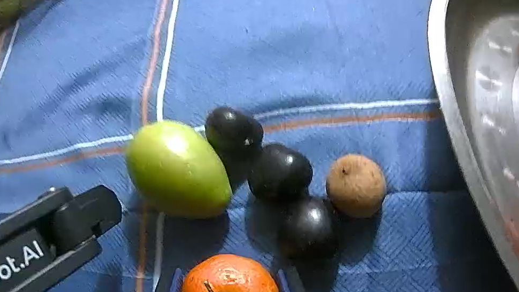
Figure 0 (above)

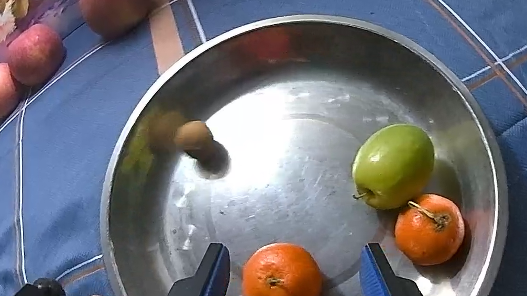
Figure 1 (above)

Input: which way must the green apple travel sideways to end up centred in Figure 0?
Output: Right
